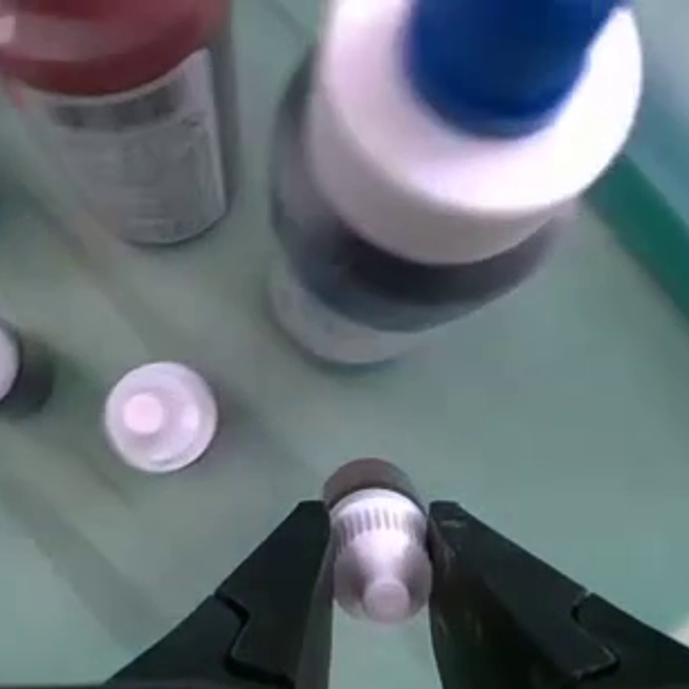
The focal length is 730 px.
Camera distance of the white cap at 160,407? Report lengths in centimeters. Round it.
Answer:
about 12 centimeters
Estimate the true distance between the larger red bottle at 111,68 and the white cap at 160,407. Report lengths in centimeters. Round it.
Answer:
about 5 centimeters
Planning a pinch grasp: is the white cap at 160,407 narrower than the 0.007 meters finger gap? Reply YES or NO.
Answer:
NO
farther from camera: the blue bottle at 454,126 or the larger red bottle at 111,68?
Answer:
the larger red bottle
